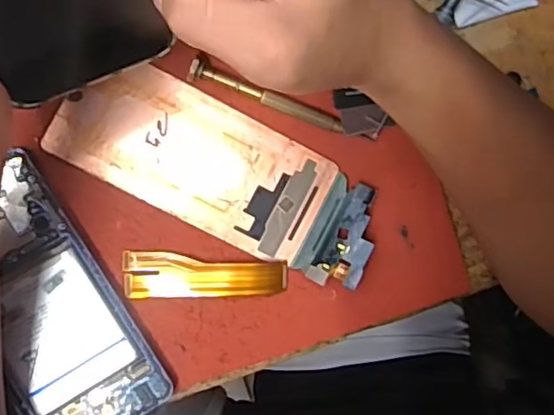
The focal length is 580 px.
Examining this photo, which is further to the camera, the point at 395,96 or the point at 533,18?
the point at 533,18

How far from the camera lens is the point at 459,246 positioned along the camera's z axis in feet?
1.142

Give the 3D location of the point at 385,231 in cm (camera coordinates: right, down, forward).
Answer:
(6.4, 1.4, 34.2)

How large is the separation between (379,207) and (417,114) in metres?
0.097

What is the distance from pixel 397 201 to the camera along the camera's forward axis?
0.341 metres

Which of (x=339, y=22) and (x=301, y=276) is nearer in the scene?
(x=339, y=22)

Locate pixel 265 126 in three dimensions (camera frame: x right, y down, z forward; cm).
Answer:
(-0.7, -4.7, 33.5)

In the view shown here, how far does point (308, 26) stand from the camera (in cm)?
19.5

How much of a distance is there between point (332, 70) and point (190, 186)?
14.3 cm

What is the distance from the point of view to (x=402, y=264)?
1.127ft

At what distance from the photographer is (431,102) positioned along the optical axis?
24.5cm

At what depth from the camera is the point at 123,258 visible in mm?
330

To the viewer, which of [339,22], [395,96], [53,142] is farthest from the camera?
[53,142]

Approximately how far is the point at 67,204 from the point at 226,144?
0.092 meters

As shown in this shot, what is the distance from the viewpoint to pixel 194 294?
1.100 feet

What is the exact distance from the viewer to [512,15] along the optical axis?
34.7 centimetres

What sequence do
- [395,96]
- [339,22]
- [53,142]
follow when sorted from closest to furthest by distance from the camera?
[339,22] → [395,96] → [53,142]

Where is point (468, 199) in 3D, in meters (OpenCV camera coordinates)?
(0.097, -0.004, 0.289)

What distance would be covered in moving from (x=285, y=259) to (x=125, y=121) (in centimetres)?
11.9

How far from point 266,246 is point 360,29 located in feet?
0.511

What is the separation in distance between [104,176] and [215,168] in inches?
2.39

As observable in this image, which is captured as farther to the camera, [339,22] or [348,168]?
[348,168]

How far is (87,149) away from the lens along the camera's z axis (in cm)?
32.8
